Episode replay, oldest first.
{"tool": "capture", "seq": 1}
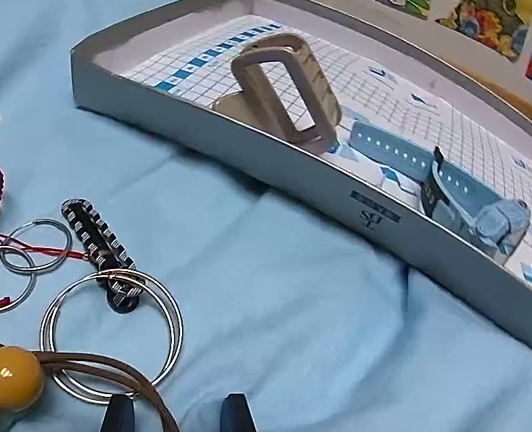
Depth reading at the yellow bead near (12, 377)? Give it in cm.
The camera sees the yellow bead near (12, 377) at a depth of 8.1 cm.

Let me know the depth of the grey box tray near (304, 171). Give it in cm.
From the viewpoint of this photo, the grey box tray near (304, 171) is 18.2 cm away.

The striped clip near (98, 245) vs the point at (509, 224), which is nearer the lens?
Between the striped clip near (98, 245) and the point at (509, 224), the one more in the foreground is the striped clip near (98, 245).

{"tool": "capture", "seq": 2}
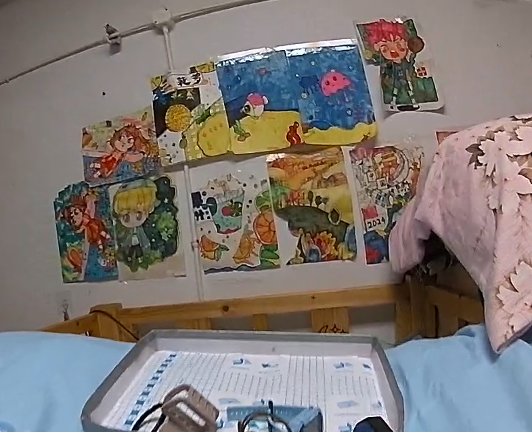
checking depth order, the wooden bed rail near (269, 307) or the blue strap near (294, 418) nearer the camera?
Comparing how far the wooden bed rail near (269, 307) and the blue strap near (294, 418) are from the camera, the nearer is the blue strap.

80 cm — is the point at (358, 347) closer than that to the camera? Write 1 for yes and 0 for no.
1

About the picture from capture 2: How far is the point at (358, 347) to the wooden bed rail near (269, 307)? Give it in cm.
A straight line from the point at (358, 347) to the wooden bed rail near (269, 307) would be 72.0 cm long.

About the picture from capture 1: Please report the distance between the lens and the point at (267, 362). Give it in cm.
The point at (267, 362) is at a depth of 12.4 cm.

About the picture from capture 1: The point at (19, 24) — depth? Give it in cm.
The point at (19, 24) appears at a camera distance of 25.3 cm.

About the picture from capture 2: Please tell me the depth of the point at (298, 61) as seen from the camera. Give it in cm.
The camera is separated from the point at (298, 61) by 137.3 cm.

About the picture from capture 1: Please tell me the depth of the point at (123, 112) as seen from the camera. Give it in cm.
The camera is separated from the point at (123, 112) by 20.9 cm.

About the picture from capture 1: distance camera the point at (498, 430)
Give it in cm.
Seen from the camera, the point at (498, 430) lies at a depth of 11.8 cm.

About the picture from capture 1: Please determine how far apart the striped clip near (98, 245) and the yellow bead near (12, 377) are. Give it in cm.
distance from the striped clip near (98, 245) to the yellow bead near (12, 377) is roughly 6.9 cm

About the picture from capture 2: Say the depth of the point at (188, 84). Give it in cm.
Seen from the camera, the point at (188, 84) lies at a depth of 141.3 cm.

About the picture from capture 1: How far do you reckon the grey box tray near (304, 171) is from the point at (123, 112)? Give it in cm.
The grey box tray near (304, 171) and the point at (123, 112) are 10.2 cm apart.

